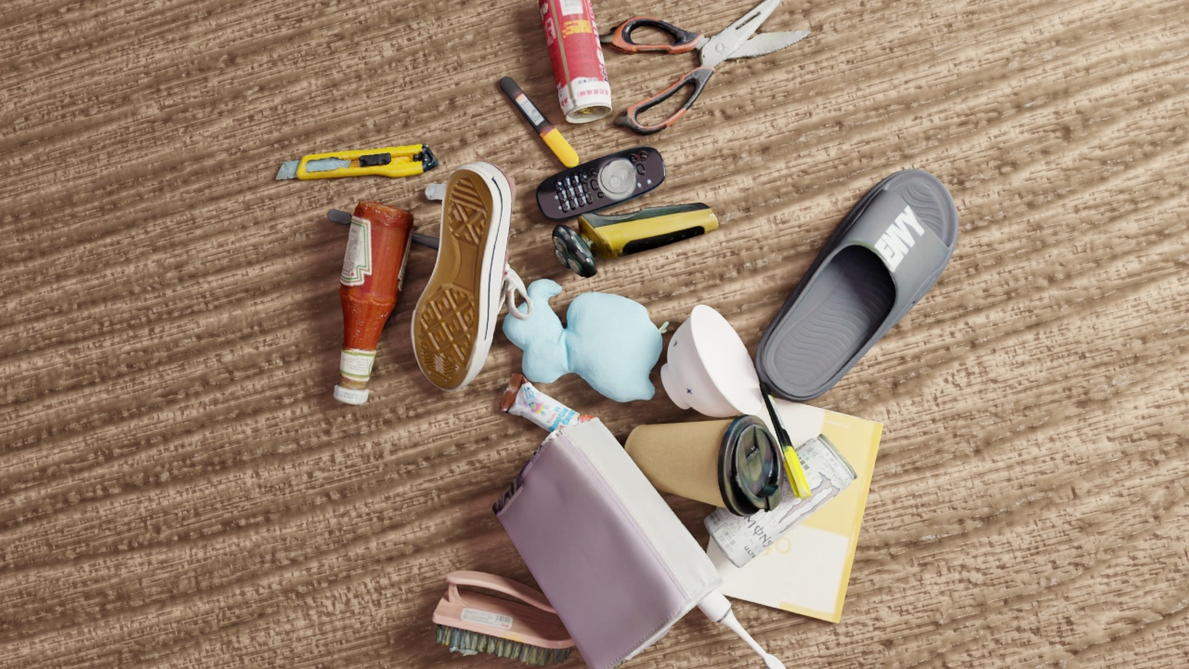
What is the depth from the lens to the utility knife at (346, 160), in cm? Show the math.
Edge pixels: (276, 173), (436, 158)
Actual size across the line of sight ~ 16.9 cm
Size in pixels = sqrt((436 - 276)**2 + (173 - 158)**2) = 161 px
Focal length ~ 850 px
Depth = focal length * actual size / size in pixels = 850 * 16.9 / 161 = 89.2 cm
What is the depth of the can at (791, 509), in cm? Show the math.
Edge pixels: (718, 547), (841, 454)
Actual size across the line of sight ~ 15.0 cm
Size in pixels = sqrt((841 - 718)**2 + (547 - 454)**2) = 154 px
Depth = focal length * actual size / size in pixels = 850 * 15.0 / 154 = 82.8 cm
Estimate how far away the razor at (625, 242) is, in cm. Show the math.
Edge pixels: (560, 262), (709, 207)
Actual size across the line of sight ~ 16.1 cm
Size in pixels = sqrt((709 - 560)**2 + (262 - 207)**2) = 159 px
Depth = focal length * actual size / size in pixels = 850 * 16.1 / 159 = 86.1 cm
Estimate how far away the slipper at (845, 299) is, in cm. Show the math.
Edge pixels: (943, 184), (771, 393)
Actual size across the line of sight ~ 26.3 cm
Size in pixels = sqrt((943 - 771)**2 + (393 - 184)**2) = 271 px
Depth = focal length * actual size / size in pixels = 850 * 26.3 / 271 = 82.5 cm
